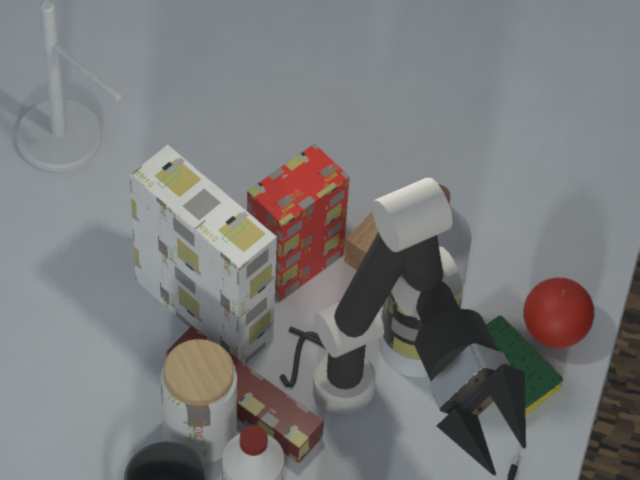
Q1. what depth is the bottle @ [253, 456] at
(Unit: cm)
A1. 257 cm

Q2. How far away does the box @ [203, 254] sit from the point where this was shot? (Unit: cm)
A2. 265 cm

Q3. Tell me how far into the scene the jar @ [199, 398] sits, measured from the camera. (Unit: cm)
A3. 260 cm

